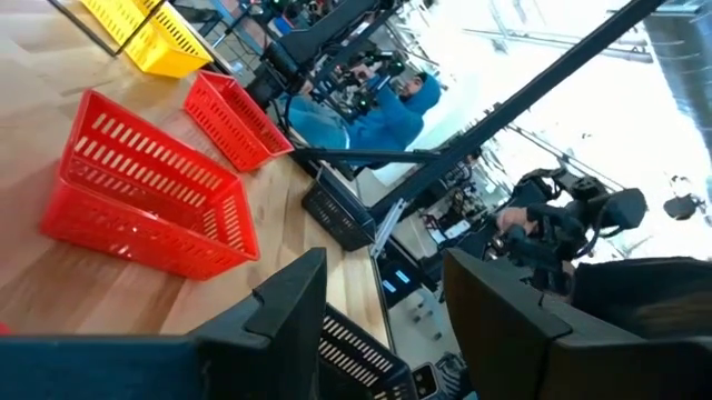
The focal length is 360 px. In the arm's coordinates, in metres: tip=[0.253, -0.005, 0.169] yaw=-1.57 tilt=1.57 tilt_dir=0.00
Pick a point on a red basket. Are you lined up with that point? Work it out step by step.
Red basket: pixel (184, 199)
Going straight down, the gripper lands: below the image
Error right in the image ≈ -0.075 m
Error up in the image ≈ 0.242 m
Image right, in the arm's axes = (cos(yaw), sin(yaw)) = (cos(-1.57), sin(-1.57)) = (0.001, -1.000)
Image up, in the arm's axes = (-sin(yaw), cos(yaw)) = (1.000, 0.001)
Move = error right × image right + error up × image up = -0.075 × (0.001, -1.000) + 0.242 × (1.000, 0.001) = (0.242, 0.075) m
New position = tip + move = (0.253, -0.005) + (0.242, 0.075) = (0.495, 0.070) m
Length of the move = √(0.242² + 0.075²) = 0.253 m
Lined up (within 0.02 m)? 0.253 ≥ 0.02, so no
